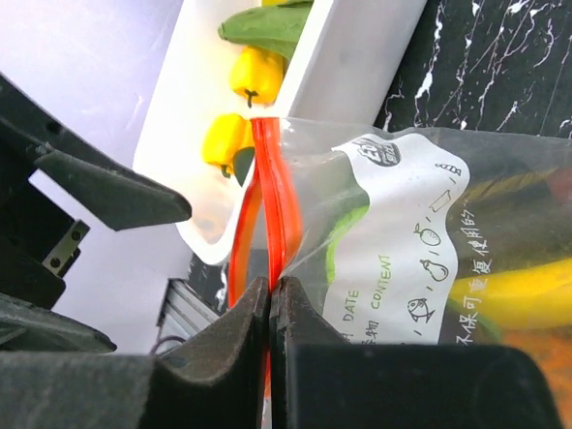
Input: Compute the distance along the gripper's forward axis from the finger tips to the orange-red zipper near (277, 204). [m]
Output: Approx. 0.017 m.
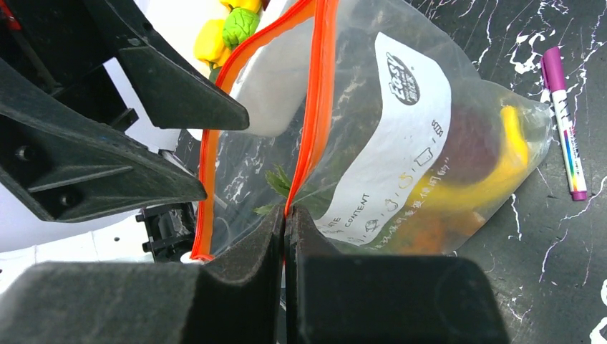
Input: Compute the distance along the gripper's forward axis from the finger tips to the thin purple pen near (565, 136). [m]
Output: Approx. 0.115 m.
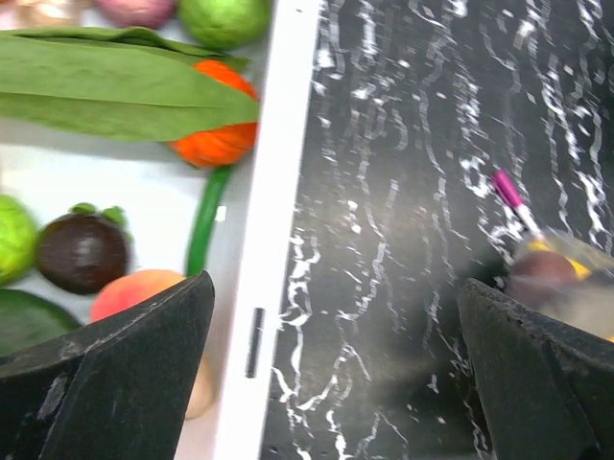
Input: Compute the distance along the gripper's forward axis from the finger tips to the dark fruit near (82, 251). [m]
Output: Approx. 0.091 m.
